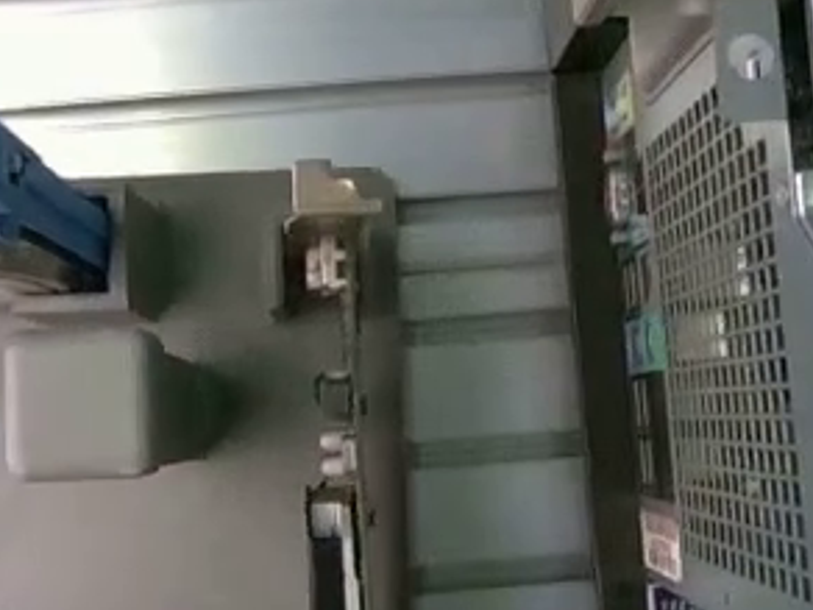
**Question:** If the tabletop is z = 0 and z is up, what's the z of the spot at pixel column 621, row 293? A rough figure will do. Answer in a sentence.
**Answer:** It's 2 centimeters up.

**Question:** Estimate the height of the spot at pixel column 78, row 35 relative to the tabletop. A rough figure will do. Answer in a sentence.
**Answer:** Its height is 0 centimeters.

